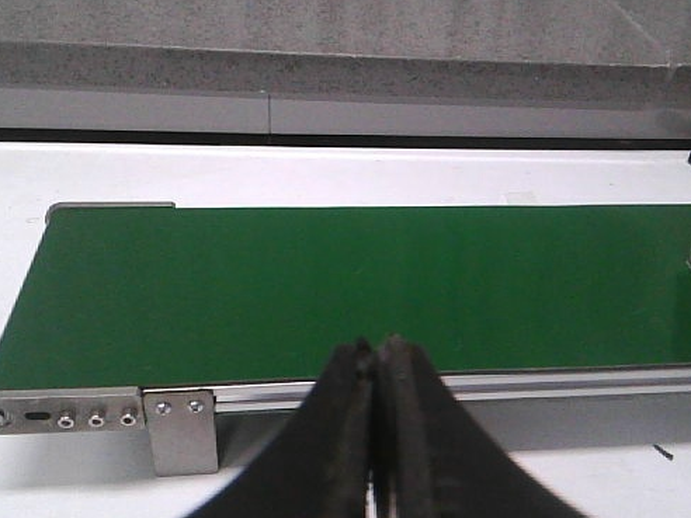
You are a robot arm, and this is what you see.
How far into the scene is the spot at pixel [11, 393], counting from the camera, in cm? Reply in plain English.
In camera coordinates, the spot at pixel [11, 393] has a depth of 33.9 centimeters.
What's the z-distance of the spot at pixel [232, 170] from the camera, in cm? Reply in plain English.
The distance from the camera to the spot at pixel [232, 170] is 62.3 centimeters.
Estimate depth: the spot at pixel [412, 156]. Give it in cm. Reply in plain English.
The distance between the lens and the spot at pixel [412, 156] is 66.0 centimeters.
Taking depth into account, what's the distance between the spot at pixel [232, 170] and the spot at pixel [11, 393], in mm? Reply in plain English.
Measured in 3D, the distance from the spot at pixel [232, 170] to the spot at pixel [11, 393] is 323 millimeters.
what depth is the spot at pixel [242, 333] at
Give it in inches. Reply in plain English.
The camera sees the spot at pixel [242, 333] at a depth of 14.9 inches.
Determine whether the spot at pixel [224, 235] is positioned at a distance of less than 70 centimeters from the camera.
Yes
